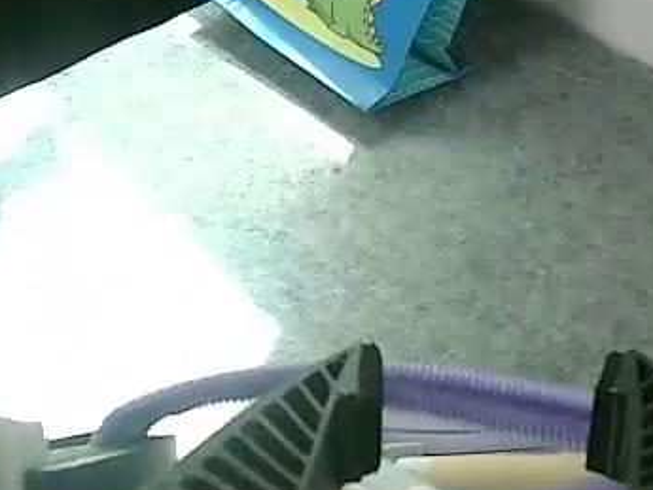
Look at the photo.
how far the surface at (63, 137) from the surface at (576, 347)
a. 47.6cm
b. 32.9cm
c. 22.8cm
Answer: b
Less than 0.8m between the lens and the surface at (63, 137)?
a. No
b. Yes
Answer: b
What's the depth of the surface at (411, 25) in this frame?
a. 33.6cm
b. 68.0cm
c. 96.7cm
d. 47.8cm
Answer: d
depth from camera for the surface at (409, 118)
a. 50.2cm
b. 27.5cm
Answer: a
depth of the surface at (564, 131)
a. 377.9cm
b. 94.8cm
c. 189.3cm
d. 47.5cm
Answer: d
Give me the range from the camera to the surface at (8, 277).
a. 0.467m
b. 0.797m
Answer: a
